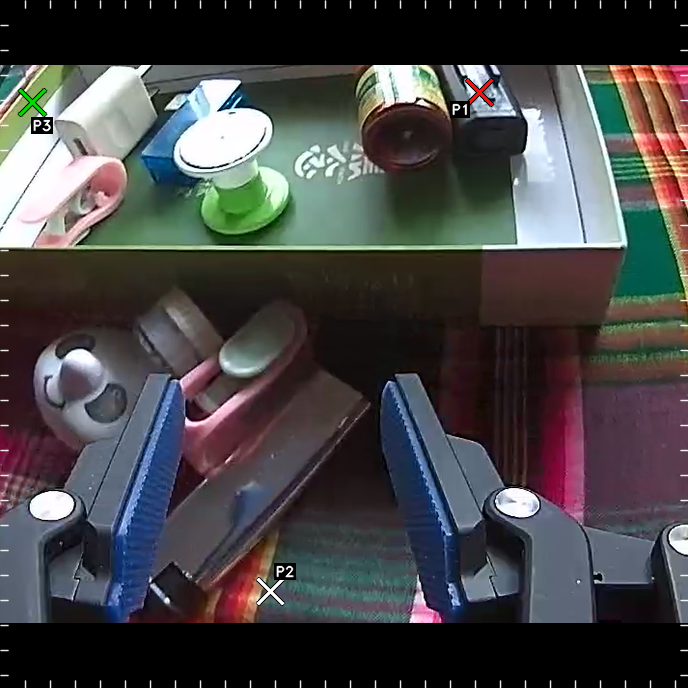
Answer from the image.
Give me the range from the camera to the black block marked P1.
19.5 cm

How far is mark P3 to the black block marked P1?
20.7 cm

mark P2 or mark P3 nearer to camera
mark P2

